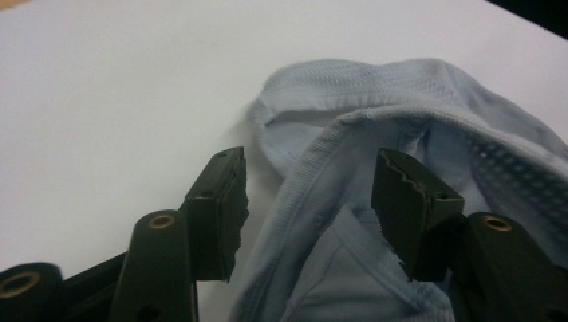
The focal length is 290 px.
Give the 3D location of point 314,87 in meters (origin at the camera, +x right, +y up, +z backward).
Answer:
(0.020, 0.048, -0.192)

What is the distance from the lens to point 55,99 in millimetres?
212

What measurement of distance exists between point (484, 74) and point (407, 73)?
0.15 m

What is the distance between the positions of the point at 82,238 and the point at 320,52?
9.26 inches

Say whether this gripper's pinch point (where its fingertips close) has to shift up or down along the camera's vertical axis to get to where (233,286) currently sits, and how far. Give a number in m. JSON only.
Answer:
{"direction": "down", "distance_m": 0.063}

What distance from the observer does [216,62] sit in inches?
9.87

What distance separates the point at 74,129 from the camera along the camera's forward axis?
0.662ft

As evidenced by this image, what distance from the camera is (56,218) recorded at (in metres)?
0.17

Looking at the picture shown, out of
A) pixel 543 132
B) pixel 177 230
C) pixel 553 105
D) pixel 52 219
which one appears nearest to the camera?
pixel 177 230

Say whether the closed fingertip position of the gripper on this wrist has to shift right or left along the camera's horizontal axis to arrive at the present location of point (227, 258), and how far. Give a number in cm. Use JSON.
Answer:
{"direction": "left", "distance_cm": 2.5}

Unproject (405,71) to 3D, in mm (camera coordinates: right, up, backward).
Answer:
(82, 61, -197)

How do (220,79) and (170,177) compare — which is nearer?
(170,177)

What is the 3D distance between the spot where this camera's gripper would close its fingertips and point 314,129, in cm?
9.0

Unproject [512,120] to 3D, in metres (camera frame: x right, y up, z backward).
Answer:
(0.169, 0.031, -0.213)

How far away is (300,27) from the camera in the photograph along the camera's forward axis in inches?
11.35

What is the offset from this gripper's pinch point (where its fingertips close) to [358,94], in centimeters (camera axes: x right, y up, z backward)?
(3.9, 5.1, -7.5)

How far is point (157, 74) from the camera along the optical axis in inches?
9.29

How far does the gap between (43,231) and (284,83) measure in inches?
6.62

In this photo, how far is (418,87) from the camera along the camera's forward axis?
0.19 metres

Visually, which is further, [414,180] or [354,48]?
[354,48]

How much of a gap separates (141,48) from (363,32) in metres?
0.21

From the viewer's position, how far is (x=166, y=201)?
184mm

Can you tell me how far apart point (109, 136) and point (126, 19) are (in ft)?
0.43

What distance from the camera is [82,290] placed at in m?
0.06

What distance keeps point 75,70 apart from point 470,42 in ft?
1.25

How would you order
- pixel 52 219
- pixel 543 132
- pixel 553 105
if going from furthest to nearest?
pixel 553 105 → pixel 543 132 → pixel 52 219

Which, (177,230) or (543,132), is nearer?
(177,230)
